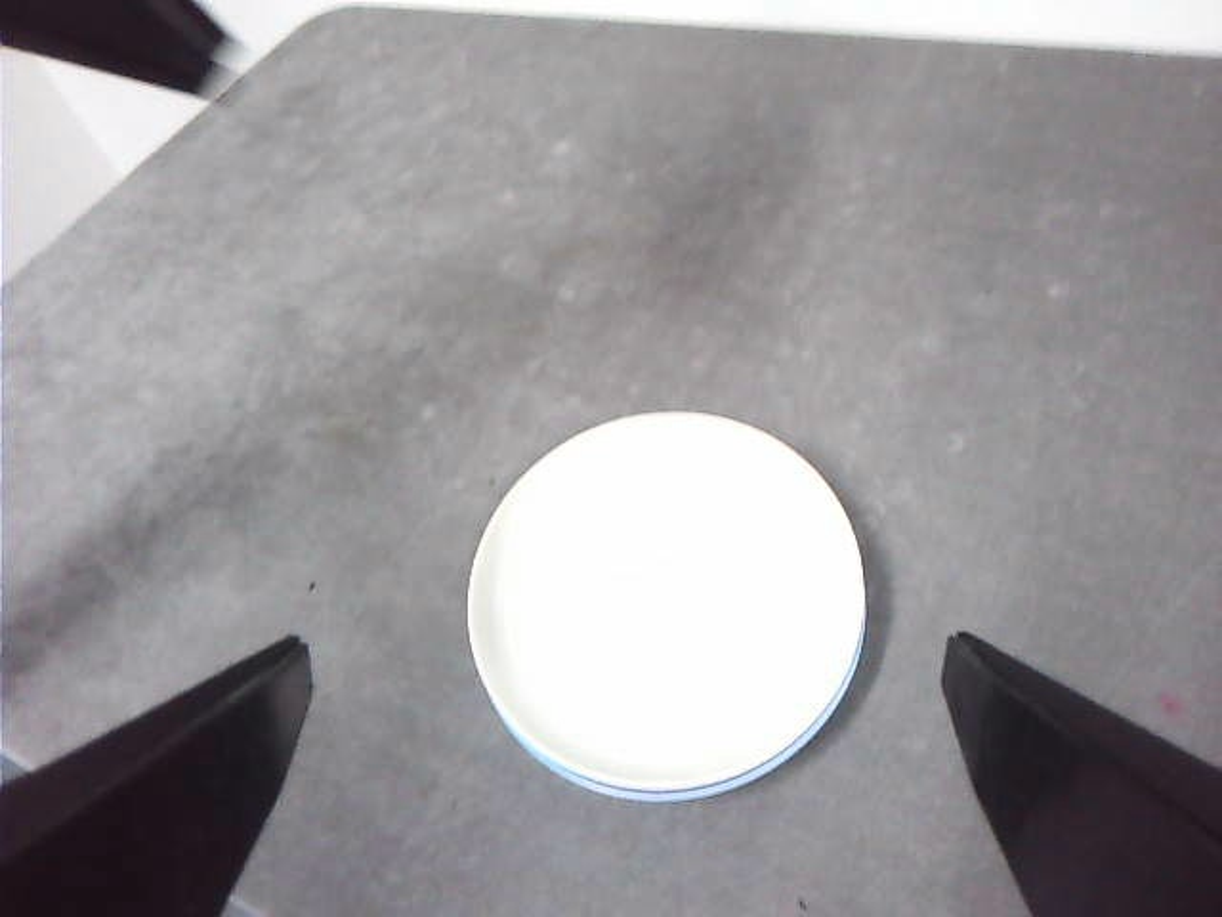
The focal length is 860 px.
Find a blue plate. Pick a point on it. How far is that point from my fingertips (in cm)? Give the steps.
Where the fingertips would meet: pixel (633, 662), depth ≈ 12.3 cm
Blue plate: pixel (810, 734), depth ≈ 39.8 cm
Ahead = object depth - fingertip depth = 39.8 - 12.3 = 27.5 cm
Right of the fingertips ≈ 8.4 cm
Down from the fingertips ≈ 9.9 cm
Distance = √(ahead² + right² + down²) = √(27.5² + 8.4² + 9.9²) = 30.4 cm
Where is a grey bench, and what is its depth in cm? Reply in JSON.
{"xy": [571, 247], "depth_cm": 65.0}
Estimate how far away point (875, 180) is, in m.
0.632
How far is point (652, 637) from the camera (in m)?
0.451
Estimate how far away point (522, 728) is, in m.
0.419
